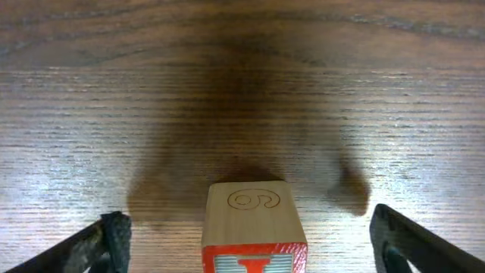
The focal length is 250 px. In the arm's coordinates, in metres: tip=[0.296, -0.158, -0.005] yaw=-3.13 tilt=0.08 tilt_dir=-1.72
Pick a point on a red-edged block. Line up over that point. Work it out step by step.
Red-edged block: pixel (253, 255)
Spot straight below the gripper: (240, 213)
Gap right in the image ≈ 0.004 m
Gap up in the image ≈ 0.011 m, after correcting for the viewing angle (in raw pixels, the point is below the landing spot)
Image right, in the arm's axes = (cos(yaw), sin(yaw)) = (cos(-3.13), sin(-3.13)) = (-1.000, -0.012)
Image up, in the arm's axes = (-sin(yaw), cos(yaw)) = (0.012, -1.000)
Move = gap right × image right + gap up × image up = 0.004 × (-1.000, -0.012) + 0.011 × (0.012, -1.000) = (-0.004, -0.011) m
Target = tip + move = (0.296, -0.158) + (-0.004, -0.011) = (0.292, -0.169) m
Length of the move = √((-0.004)² + (-0.011)²) = 0.012 m
Lined up before the move (within 0.02 m)? 0.012 < 0.02, so yes
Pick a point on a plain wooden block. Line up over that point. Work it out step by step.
Plain wooden block: pixel (253, 235)
Spot straight below the gripper: (240, 213)
Gap right in the image ≈ 0.003 m
Gap up in the image ≈ 0.015 m, after correcting for the viewing angle (in raw pixels, the point is below the landing spot)
Image right, in the arm's axes = (cos(yaw), sin(yaw)) = (cos(-3.13), sin(-3.13)) = (-1.000, -0.012)
Image up, in the arm's axes = (-sin(yaw), cos(yaw)) = (0.012, -1.000)
Move = gap right × image right + gap up × image up = 0.003 × (-1.000, -0.012) + 0.015 × (0.012, -1.000) = (-0.003, -0.015) m
Target = tip + move = (0.296, -0.158) + (-0.003, -0.015) = (0.293, -0.173) m
Length of the move = √((-0.003)² + (-0.015)²) = 0.015 m
Lined up before the move (within 0.02 m)? 0.015 < 0.02, so yes
